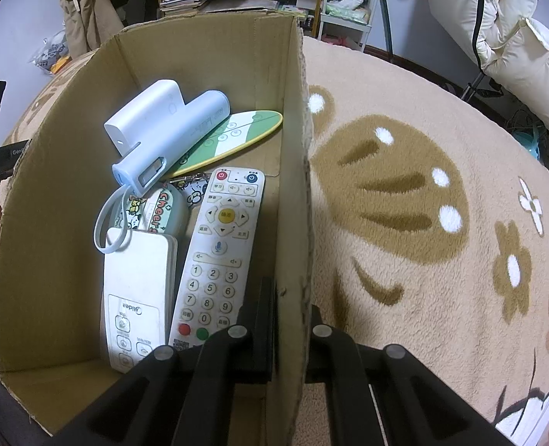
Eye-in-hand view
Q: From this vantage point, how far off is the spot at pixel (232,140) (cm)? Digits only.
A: 18.4
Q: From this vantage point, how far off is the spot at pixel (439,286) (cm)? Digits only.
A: 16.4
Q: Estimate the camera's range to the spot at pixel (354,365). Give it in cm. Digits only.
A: 5.9
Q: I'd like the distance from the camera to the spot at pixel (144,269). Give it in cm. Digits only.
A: 12.7
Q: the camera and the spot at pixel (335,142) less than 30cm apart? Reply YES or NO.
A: YES
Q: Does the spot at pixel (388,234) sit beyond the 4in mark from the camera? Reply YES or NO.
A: YES
